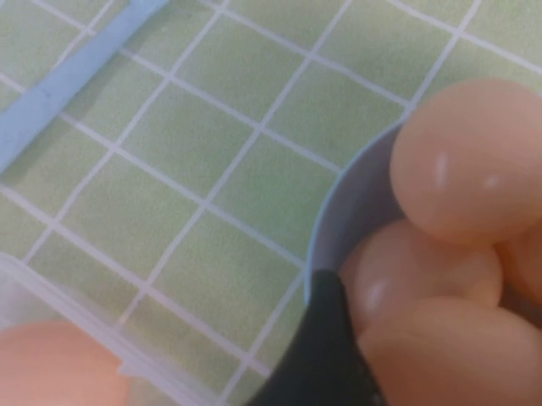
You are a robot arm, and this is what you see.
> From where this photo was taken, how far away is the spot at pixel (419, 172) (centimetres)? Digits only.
13.0
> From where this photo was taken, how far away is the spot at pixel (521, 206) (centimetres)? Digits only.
12.2
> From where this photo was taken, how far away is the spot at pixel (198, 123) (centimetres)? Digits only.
20.8
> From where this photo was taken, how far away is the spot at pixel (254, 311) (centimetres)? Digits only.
18.2
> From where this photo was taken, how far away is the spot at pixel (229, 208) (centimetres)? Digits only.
19.5
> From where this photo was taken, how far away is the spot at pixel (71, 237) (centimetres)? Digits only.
20.0
